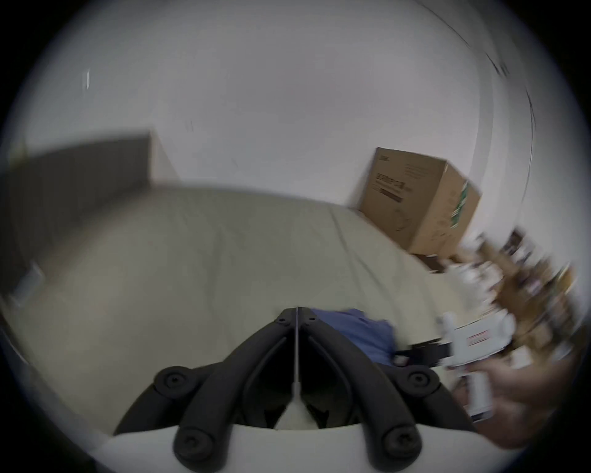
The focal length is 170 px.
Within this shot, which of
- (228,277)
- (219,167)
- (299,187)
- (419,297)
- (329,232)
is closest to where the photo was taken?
(228,277)

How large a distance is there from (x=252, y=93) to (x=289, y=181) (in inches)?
24.29

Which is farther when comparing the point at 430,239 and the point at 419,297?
the point at 430,239

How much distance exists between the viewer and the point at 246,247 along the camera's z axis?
0.48m

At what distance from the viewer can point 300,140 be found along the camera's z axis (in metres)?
0.98

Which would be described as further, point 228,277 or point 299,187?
point 299,187

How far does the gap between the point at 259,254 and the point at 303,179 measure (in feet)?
2.56

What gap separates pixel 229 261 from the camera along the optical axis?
1.350 ft

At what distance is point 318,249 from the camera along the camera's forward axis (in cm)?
57.1

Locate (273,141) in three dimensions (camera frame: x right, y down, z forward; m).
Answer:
(-0.137, -0.582, 0.954)

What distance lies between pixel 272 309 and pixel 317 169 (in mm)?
986

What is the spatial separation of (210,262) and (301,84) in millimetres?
1093

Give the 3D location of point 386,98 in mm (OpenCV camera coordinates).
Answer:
(647, -988, 874)

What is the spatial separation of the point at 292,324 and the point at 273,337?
0.046 feet

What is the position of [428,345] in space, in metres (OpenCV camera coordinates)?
(0.229, 0.187, 0.205)

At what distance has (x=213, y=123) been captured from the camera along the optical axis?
2.723 ft

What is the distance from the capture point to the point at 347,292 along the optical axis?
0.42 m

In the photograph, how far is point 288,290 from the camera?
0.38m

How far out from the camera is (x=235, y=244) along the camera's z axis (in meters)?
0.48

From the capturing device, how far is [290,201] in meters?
0.98

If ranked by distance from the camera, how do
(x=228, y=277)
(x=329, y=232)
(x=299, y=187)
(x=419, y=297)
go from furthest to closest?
1. (x=299, y=187)
2. (x=329, y=232)
3. (x=419, y=297)
4. (x=228, y=277)

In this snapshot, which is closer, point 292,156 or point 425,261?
point 425,261

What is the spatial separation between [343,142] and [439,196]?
2.249 ft
